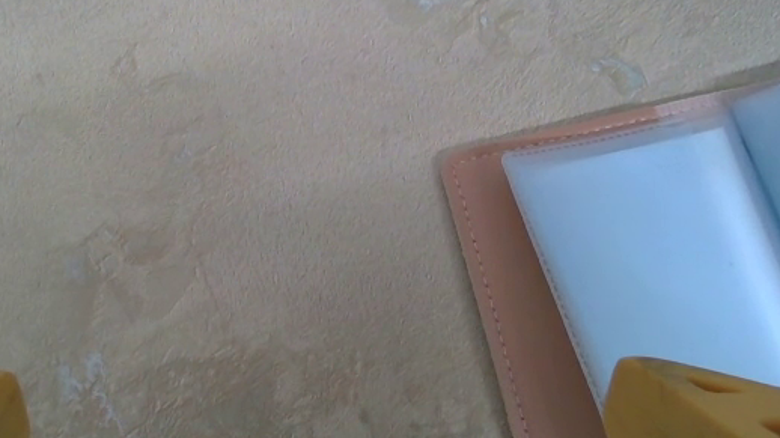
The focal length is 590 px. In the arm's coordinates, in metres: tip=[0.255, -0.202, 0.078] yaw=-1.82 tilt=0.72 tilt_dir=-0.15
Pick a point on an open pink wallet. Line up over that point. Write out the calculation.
Open pink wallet: at (506, 330)
Where the gripper would land: (329, 366)
Gap right in the image ≈ 0.046 m
Gap up in the image ≈ 0.009 m
Image right, in the arm's axes = (cos(yaw), sin(yaw)) = (cos(-1.82), sin(-1.82)) = (-0.247, -0.969)
Image up, in the arm's axes = (-sin(yaw), cos(yaw)) = (0.969, -0.247)
Move = gap right × image right + gap up × image up = 0.046 × (-0.247, -0.969) + 0.009 × (0.969, -0.247) = (-0.003, -0.047) m
Target = tip + move = (0.255, -0.202) + (-0.003, -0.047) = (0.252, -0.249) m
Distance to move = √((-0.003)² + (-0.047)²) = 0.047 m
Lined up before the move (within 0.02 m)? 0.047 ≥ 0.02, so no
